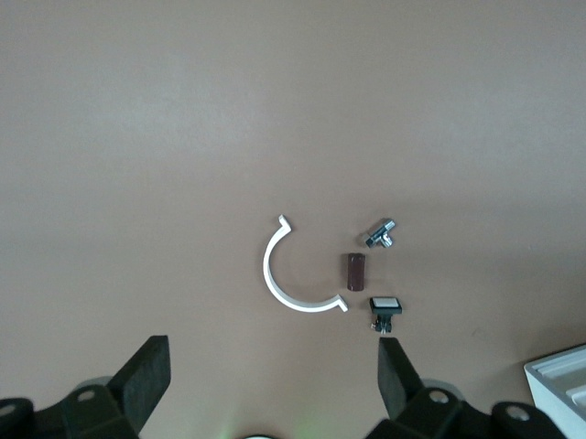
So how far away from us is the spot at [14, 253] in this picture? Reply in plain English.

From where the picture was taken, the spot at [14, 253] is about 634 mm away.

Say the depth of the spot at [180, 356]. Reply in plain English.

The spot at [180, 356] lies at roughly 666 mm from the camera.

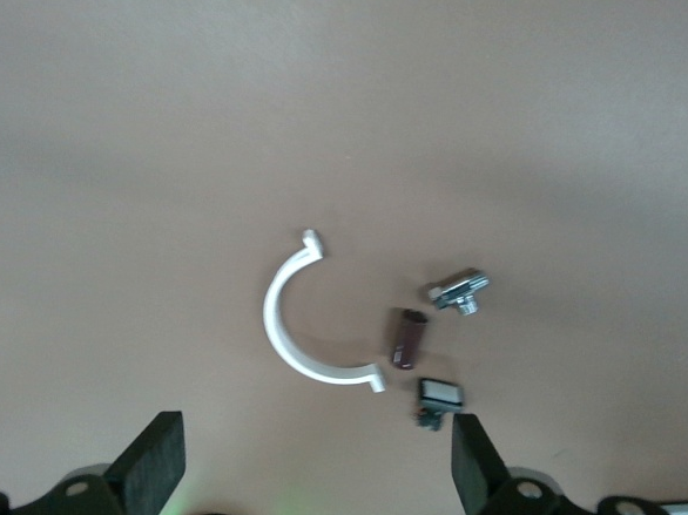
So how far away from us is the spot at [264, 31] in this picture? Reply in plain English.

From where the picture was taken, the spot at [264, 31] is about 419 mm away.

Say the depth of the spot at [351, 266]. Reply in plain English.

The spot at [351, 266] lies at roughly 489 mm from the camera.

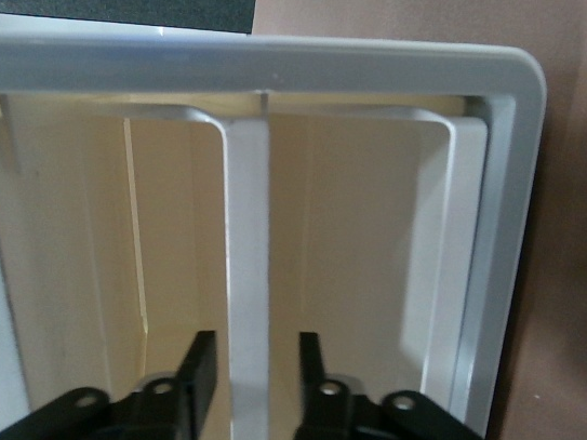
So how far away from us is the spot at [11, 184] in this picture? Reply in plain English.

From where the picture was taken, the spot at [11, 184] is about 106 mm away.

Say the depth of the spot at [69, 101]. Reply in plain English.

The spot at [69, 101] lies at roughly 156 mm from the camera.

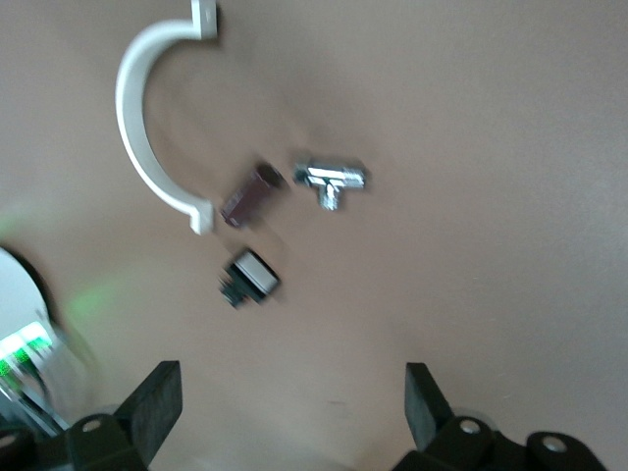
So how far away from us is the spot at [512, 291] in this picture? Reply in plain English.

From where the picture was taken, the spot at [512, 291] is about 315 mm away.

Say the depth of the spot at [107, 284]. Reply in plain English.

The spot at [107, 284] lies at roughly 478 mm from the camera.

